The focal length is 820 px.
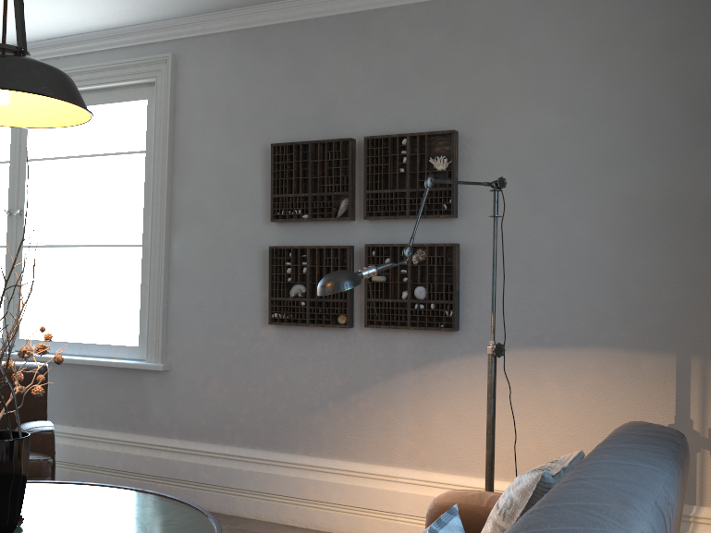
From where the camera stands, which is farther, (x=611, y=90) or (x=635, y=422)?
(x=611, y=90)

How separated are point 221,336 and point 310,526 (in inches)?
43.8

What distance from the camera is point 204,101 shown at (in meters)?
4.60

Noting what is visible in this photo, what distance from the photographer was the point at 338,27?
427 centimetres

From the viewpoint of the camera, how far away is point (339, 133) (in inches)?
167

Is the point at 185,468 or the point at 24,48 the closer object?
the point at 24,48

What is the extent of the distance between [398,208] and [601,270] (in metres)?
0.99

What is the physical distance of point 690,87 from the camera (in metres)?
3.57

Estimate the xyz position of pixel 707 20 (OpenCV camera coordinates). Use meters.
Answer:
(1.48, -1.04, 3.55)

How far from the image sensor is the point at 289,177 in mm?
4301

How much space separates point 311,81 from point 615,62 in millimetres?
1518

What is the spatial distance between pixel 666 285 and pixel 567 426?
75 cm

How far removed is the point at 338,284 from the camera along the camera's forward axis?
2.70 meters

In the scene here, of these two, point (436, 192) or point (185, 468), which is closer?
point (436, 192)

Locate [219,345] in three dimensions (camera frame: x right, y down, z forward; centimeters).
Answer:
(-75, 43, 448)

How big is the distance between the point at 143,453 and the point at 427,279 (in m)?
1.97

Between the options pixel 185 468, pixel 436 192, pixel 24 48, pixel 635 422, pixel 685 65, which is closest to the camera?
pixel 24 48

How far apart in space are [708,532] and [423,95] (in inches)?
91.0

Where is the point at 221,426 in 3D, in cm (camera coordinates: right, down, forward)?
(-73, 88, 445)

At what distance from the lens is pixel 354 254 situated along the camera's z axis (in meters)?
4.17

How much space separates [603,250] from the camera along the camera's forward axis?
367cm

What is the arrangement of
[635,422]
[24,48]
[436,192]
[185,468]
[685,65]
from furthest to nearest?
[185,468], [436,192], [685,65], [635,422], [24,48]

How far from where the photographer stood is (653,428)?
7.78 ft
